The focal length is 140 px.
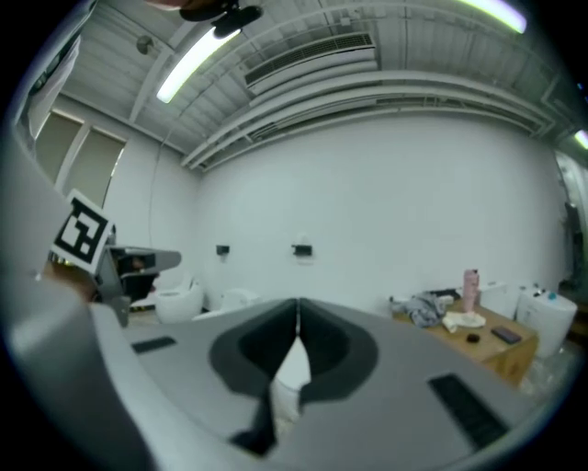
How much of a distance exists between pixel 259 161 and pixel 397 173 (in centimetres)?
172.7

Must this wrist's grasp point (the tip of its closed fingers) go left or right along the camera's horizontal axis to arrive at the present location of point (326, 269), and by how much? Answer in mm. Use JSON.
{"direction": "right", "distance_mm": 281}

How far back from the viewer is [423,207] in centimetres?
94.1

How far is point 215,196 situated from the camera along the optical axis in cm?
217.7

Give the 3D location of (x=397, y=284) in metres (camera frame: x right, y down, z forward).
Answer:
(0.825, 0.440, 0.944)

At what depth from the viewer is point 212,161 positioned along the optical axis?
8.131ft

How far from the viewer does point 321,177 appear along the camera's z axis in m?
1.392

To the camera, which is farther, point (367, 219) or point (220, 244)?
point (220, 244)

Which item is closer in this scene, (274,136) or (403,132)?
(403,132)

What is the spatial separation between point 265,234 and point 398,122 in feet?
6.606

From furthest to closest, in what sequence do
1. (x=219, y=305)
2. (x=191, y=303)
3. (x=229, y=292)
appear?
1. (x=219, y=305)
2. (x=191, y=303)
3. (x=229, y=292)

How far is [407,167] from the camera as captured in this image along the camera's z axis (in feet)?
3.400

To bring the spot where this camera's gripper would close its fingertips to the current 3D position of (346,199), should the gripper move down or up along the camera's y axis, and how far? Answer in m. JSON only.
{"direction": "up", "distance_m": 0.352}

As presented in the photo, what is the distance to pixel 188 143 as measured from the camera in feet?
6.751

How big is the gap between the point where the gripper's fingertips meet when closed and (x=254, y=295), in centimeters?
131.9

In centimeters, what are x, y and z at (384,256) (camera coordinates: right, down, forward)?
(73.1, 21.0, 102.8)

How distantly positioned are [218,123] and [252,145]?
2.534 feet

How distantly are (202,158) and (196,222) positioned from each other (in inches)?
47.44

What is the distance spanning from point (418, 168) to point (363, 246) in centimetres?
92.8

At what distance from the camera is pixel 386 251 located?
3.377 feet

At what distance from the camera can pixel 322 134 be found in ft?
4.866

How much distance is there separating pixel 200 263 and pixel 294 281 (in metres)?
1.785

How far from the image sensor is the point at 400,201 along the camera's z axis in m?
1.036

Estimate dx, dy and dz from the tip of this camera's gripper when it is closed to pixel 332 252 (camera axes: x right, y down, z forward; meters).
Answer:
(0.330, 0.142, 1.114)

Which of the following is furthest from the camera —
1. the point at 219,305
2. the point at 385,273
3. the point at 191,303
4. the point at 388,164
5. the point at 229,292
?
the point at 219,305

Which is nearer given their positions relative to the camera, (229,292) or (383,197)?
(383,197)

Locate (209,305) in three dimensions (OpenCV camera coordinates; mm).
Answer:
(-1390, 1192, 1831)
